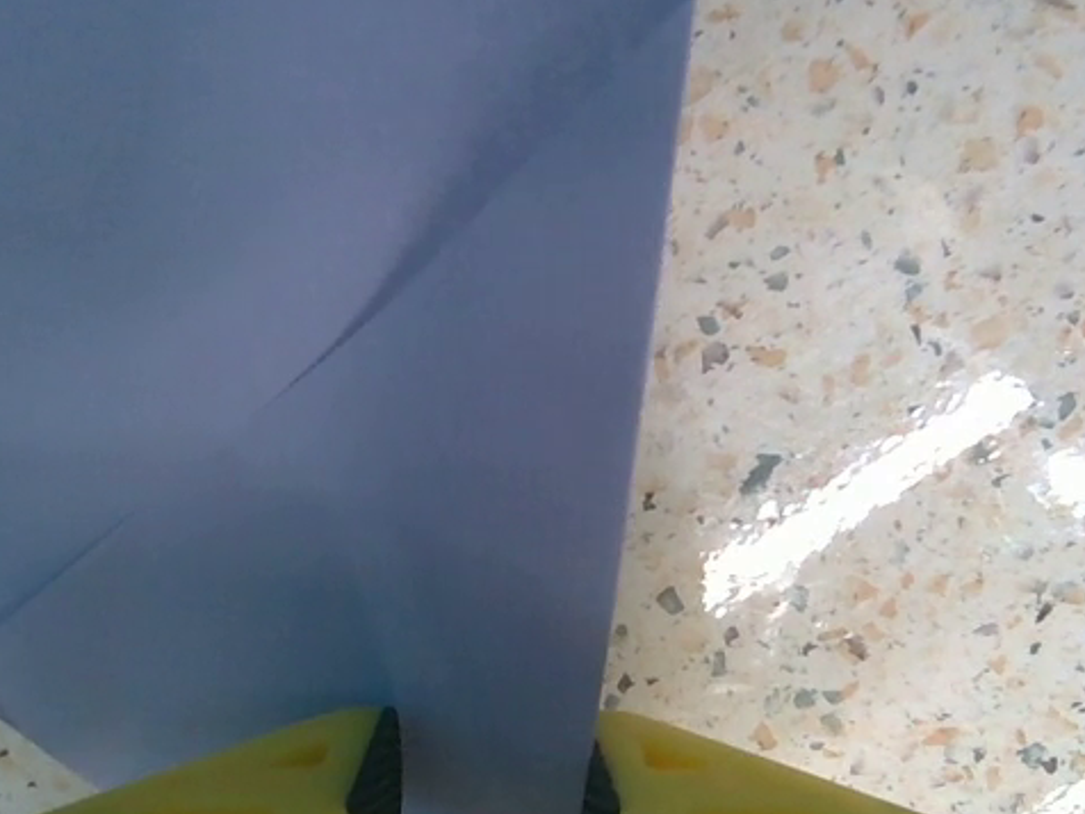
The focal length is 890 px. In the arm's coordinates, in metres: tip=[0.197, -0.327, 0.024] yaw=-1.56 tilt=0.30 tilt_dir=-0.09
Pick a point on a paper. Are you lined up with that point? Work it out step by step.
Paper: at (201, 229)
Where the gripper would land: (482, 716)
Error right in the picture ≈ -0.029 m
Error up in the picture ≈ 0.054 m
Picture right, in the arm's axes = (cos(yaw), sin(yaw)) = (cos(-1.56), sin(-1.56)) = (0.011, -1.000)
Picture up, in the arm's axes = (-sin(yaw), cos(yaw)) = (1.000, 0.011)
Move = error right * picture right + error up * picture up = -0.029 * (0.011, -1.000) + 0.054 * (1.000, 0.011) = (0.054, 0.030) m
Target = tip + move = (0.197, -0.327) + (0.054, 0.030) = (0.251, -0.297) m
Length of the move = sqrt(0.054^2 + 0.030^2) = 0.062 m
Lined up (within 0.02 m)? 0.062 >= 0.02, so no
